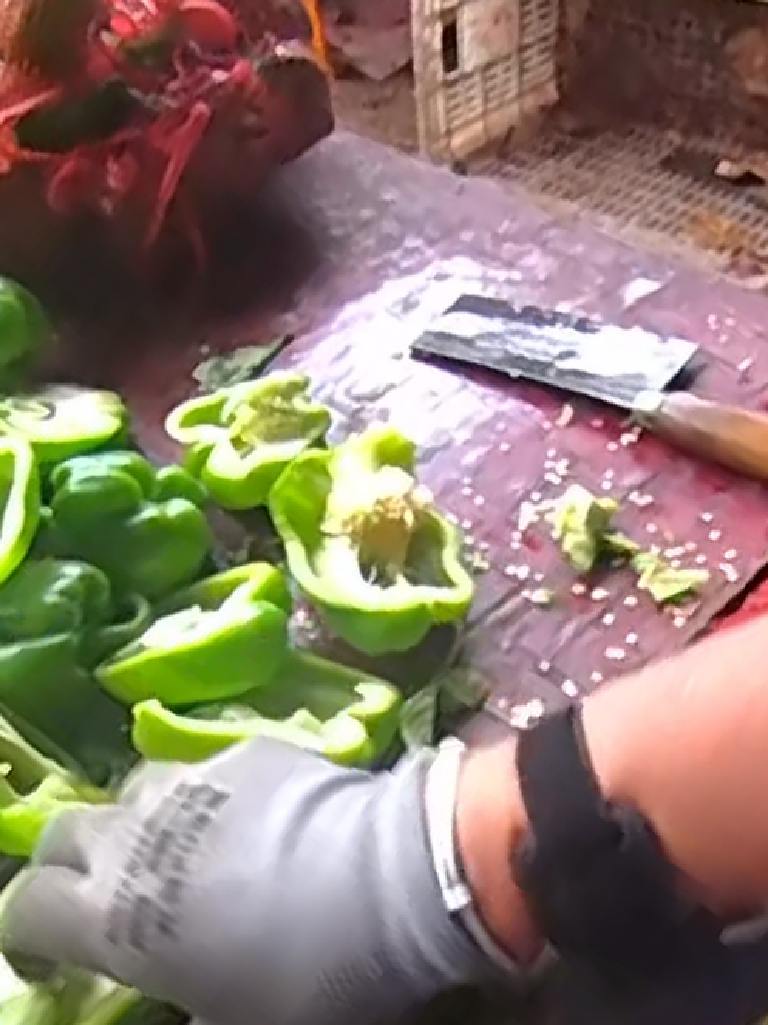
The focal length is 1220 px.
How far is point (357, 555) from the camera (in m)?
0.516
